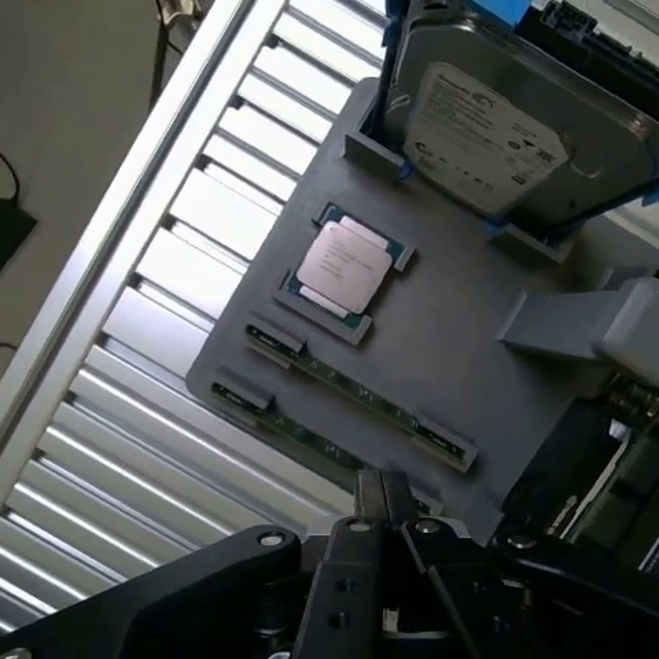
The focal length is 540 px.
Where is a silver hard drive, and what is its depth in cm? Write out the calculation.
Pixel: (504, 124)
Endpoints: (402, 33), (647, 185)
Size in the image = √((647 − 402)² + (185 − 33)²) = 288 px
True size ≈ 9.9 cm
Distance from the camera = focal length × true size ÷ size in the image = 540 × 9.9 ÷ 288 = 18.6 cm
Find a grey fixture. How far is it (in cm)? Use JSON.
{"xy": [449, 345], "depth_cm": 30.8}
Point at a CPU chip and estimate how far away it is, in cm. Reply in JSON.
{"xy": [346, 262], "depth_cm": 29.3}
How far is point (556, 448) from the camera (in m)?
0.27
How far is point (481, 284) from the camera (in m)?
0.31
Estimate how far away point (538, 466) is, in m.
0.28
